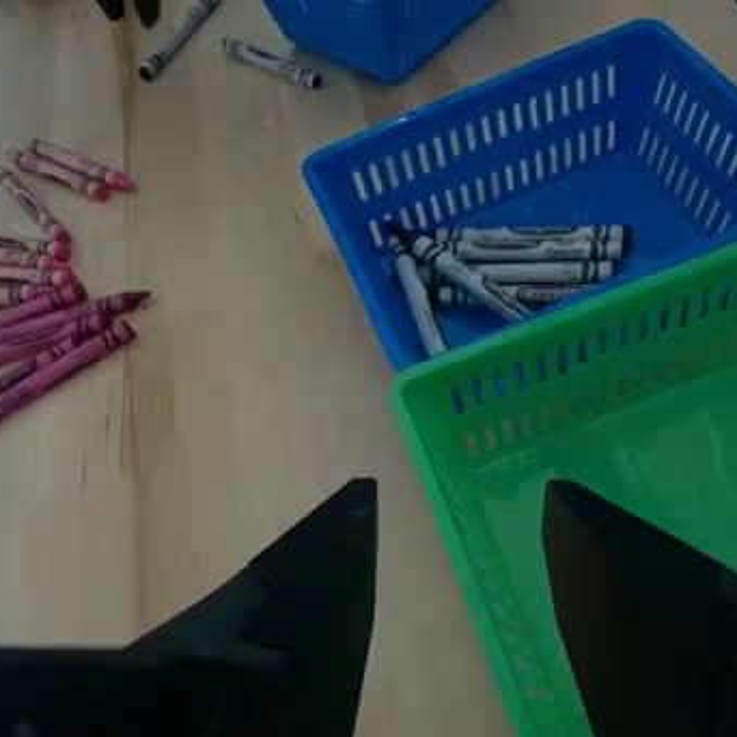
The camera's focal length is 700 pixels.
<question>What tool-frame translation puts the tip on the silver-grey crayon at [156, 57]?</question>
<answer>163 millimetres to the left, 105 millimetres up, 372 millimetres forward.</answer>
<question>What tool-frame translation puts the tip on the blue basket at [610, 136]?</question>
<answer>80 millimetres to the right, 57 millimetres up, 227 millimetres forward.</answer>
